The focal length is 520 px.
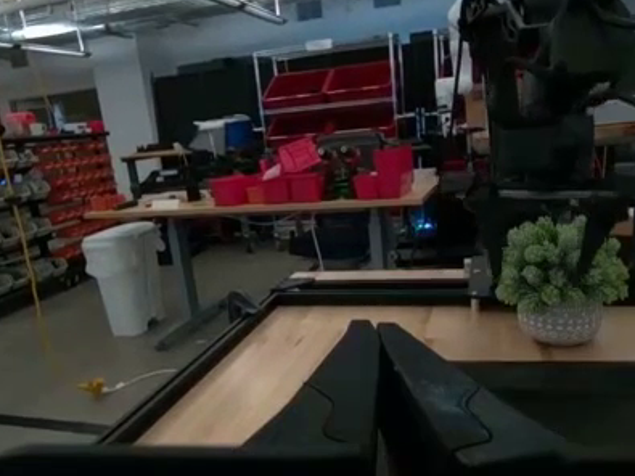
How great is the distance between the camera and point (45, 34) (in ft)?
16.467

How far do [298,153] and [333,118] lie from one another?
858 millimetres

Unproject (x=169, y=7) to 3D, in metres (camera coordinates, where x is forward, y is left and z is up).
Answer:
(5.028, 1.385, 2.165)

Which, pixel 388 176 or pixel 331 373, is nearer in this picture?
pixel 331 373

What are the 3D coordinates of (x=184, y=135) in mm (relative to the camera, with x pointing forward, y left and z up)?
(4591, 1149, 878)

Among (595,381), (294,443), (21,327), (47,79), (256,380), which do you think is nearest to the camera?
(294,443)

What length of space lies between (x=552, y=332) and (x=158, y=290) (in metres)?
2.745

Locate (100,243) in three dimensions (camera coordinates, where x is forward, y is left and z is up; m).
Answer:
(2.802, 1.148, -0.032)

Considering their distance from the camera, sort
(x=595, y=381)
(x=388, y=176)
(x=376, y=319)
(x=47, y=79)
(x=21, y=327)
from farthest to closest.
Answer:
(x=47, y=79) > (x=21, y=327) > (x=388, y=176) > (x=376, y=319) > (x=595, y=381)

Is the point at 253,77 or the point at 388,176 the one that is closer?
the point at 388,176

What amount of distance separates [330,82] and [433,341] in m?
2.834

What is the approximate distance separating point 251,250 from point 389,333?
4.122 metres

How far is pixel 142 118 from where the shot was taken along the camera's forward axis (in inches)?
202.65

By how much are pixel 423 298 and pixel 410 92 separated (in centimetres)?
286.5

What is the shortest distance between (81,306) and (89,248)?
0.953m

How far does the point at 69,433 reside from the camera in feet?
6.679

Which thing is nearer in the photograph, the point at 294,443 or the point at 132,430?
the point at 294,443

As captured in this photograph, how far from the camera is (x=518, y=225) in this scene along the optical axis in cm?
48.0

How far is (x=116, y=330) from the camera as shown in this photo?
116.33 inches

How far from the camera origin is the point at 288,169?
2484 millimetres

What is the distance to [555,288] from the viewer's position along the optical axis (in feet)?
1.522

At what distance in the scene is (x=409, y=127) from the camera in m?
3.272

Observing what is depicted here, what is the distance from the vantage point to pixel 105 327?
313.7cm
